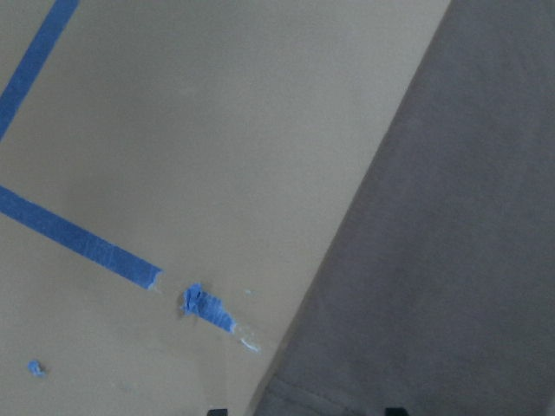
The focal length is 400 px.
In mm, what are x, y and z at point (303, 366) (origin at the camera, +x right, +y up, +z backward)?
(10, -63, -164)

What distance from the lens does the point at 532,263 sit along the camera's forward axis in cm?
16.6

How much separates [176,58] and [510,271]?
0.548ft

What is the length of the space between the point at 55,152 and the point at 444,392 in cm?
19.0

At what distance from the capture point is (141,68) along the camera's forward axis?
17.5 centimetres

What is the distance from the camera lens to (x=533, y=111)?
171 millimetres

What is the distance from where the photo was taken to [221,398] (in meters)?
0.164

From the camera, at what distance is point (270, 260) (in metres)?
0.168

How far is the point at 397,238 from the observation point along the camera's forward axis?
0.549ft

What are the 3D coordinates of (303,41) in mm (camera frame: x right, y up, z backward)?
(11, 73, -174)

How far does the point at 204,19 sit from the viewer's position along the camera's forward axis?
176 mm

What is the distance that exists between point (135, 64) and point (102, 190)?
0.185ft

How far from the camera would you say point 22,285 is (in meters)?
0.169

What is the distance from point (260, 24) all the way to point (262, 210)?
0.081 metres

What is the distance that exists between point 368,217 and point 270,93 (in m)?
0.067

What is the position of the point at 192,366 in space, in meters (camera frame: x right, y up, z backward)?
(-0.035, -0.064, -0.165)

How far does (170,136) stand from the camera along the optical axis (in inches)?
6.79

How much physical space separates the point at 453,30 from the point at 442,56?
13mm
